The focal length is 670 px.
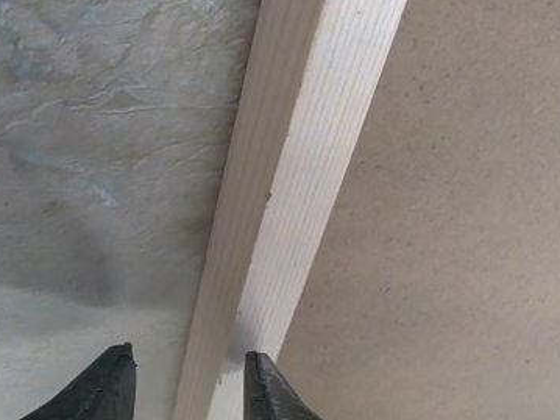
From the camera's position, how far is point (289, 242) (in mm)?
132

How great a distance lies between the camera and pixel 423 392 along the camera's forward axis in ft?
0.702

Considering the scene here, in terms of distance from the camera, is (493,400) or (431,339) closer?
(431,339)

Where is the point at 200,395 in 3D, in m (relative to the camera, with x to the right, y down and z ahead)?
(-0.020, 0.046, 0.163)

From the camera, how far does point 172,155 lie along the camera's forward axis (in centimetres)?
12.9

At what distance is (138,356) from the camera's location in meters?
0.166

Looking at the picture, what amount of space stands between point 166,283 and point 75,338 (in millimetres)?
26

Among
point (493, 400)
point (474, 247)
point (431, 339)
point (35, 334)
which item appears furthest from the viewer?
point (493, 400)

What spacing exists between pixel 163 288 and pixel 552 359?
14.7cm

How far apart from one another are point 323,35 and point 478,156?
5.9 centimetres

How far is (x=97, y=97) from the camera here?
11.5cm

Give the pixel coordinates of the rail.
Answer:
[303, 105]

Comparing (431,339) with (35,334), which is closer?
(35,334)

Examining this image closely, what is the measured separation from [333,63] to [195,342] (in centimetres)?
8.2

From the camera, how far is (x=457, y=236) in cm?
16.5

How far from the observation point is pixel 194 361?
0.535ft

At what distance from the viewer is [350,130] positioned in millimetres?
120

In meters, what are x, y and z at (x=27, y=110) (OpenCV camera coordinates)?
(-0.043, -0.017, 0.112)
